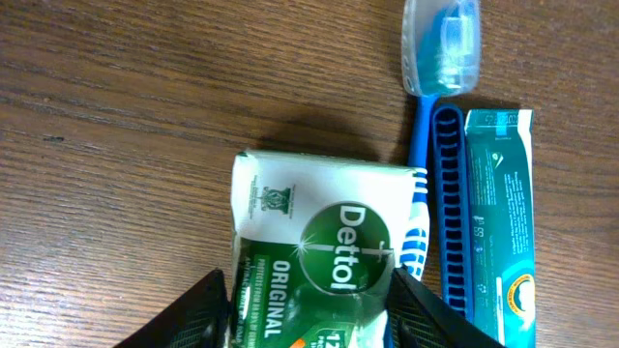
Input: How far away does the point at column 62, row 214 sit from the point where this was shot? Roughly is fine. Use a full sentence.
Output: The scene depth at the point at column 62, row 214 is 4 inches.
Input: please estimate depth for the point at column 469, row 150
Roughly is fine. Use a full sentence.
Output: The depth of the point at column 469, row 150 is 4 inches.
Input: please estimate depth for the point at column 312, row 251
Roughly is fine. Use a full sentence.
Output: In this image, the depth of the point at column 312, row 251 is roughly 3 inches.
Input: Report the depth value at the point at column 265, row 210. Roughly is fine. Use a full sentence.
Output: The point at column 265, row 210 sits 3 inches from the camera.
